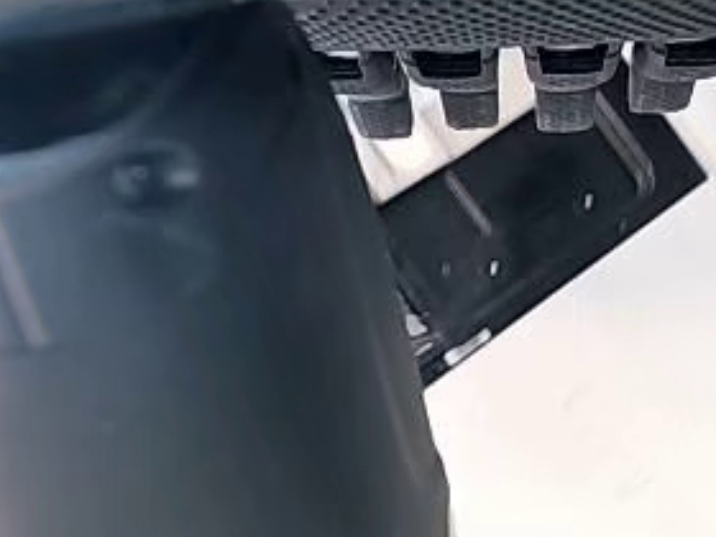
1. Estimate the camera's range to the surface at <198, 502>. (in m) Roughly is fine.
0.05
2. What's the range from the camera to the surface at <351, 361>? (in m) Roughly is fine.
0.06
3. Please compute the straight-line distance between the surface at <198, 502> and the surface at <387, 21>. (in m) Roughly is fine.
0.05
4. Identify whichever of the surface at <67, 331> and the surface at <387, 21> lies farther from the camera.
surface at <387, 21>
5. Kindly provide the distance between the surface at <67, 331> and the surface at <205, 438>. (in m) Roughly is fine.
0.01
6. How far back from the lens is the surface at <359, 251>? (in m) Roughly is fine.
0.06
